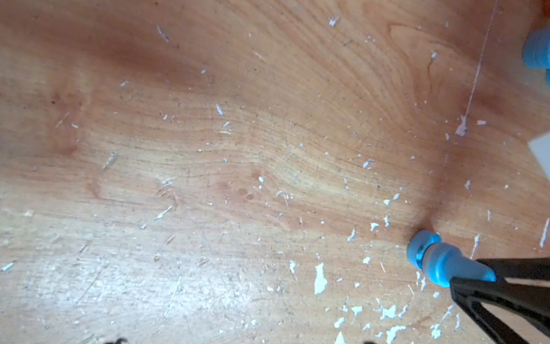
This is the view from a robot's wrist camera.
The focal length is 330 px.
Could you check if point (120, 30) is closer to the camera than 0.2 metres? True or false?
true
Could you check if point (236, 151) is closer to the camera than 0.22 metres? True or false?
true
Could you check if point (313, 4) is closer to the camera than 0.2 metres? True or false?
true
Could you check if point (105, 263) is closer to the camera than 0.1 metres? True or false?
false
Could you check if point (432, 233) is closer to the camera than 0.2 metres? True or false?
false
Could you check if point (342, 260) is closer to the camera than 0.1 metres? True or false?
false
